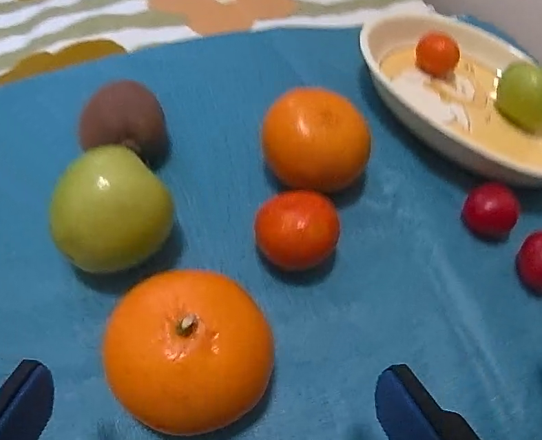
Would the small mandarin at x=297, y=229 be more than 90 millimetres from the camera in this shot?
Yes
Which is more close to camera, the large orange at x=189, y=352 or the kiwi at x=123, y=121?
The large orange
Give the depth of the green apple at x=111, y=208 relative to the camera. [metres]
0.159 metres
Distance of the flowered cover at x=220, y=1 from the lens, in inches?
30.1 inches
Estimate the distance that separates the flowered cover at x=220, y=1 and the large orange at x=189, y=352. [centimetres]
80.1 centimetres
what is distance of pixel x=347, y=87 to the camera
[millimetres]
297 millimetres
